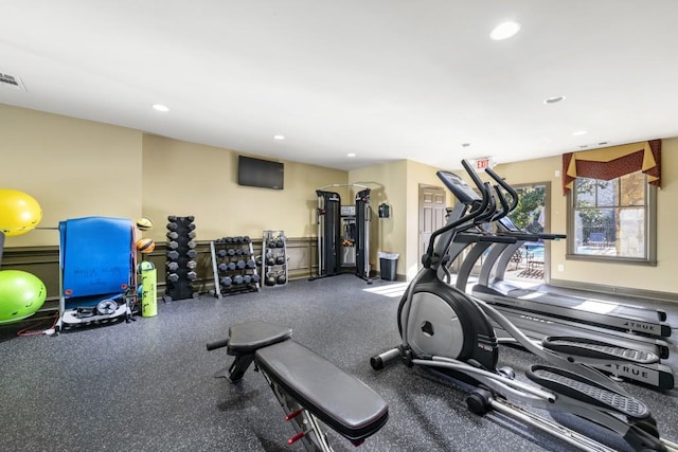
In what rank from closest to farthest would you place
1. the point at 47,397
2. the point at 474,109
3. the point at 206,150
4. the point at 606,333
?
1. the point at 47,397
2. the point at 606,333
3. the point at 474,109
4. the point at 206,150

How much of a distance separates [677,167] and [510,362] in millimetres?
4903

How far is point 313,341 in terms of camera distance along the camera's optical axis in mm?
2959

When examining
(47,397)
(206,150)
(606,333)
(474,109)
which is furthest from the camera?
(206,150)

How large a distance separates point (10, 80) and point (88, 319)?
2663 millimetres

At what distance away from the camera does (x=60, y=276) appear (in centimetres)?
337

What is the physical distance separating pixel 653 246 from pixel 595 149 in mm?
1886

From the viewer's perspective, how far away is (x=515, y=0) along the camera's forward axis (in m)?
1.82

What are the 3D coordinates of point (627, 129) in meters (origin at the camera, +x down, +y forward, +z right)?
(-1.43, 4.19, 4.29)

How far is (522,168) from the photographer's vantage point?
6184 mm

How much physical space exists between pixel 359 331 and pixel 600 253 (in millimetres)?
5153

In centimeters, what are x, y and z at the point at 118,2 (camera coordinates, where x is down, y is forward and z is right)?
(-148, 187, -146)

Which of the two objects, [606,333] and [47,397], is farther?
[606,333]

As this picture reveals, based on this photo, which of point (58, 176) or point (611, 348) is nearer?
point (611, 348)

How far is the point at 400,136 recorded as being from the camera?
15.1 feet

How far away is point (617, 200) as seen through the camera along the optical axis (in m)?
5.14

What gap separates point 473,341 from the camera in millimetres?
2041

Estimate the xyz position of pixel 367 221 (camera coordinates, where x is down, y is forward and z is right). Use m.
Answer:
(-0.10, 6.42, 0.64)

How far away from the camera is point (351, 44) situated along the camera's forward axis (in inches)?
90.1

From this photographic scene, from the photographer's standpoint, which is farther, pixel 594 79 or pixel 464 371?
pixel 594 79

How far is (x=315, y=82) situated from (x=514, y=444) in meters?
3.24

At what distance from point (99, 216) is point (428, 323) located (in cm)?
450

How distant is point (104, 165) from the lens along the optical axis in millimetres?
4047
